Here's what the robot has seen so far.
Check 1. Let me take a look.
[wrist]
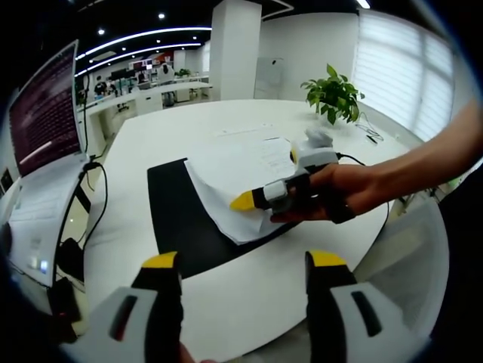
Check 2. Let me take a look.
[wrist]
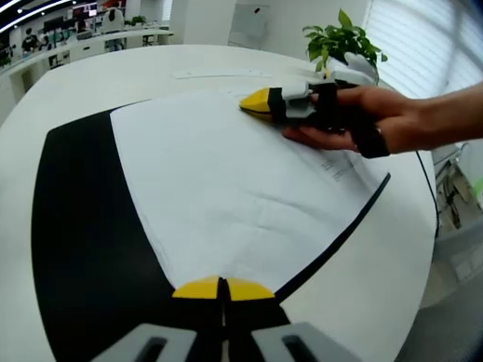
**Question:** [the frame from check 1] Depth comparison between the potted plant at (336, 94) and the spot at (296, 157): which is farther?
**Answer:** The potted plant at (336, 94).

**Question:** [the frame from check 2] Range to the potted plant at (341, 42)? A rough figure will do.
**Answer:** 0.60 m.

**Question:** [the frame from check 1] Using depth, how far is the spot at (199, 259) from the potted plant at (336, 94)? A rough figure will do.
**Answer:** 1.01 m.

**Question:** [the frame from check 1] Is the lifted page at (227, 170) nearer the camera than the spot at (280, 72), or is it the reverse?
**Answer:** The lifted page at (227, 170).

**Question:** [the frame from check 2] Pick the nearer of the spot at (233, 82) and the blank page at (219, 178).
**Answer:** The blank page at (219, 178).

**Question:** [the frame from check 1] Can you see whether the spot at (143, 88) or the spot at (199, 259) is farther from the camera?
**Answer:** The spot at (143, 88).

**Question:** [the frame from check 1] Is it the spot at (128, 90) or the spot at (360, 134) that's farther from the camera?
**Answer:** The spot at (128, 90).

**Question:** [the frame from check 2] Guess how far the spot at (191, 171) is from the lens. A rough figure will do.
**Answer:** 0.18 m.

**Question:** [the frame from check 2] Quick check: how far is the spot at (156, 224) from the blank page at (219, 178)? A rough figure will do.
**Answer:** 0.07 m.

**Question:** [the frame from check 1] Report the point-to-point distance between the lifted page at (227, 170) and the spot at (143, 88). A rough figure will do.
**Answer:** 3.96 m.

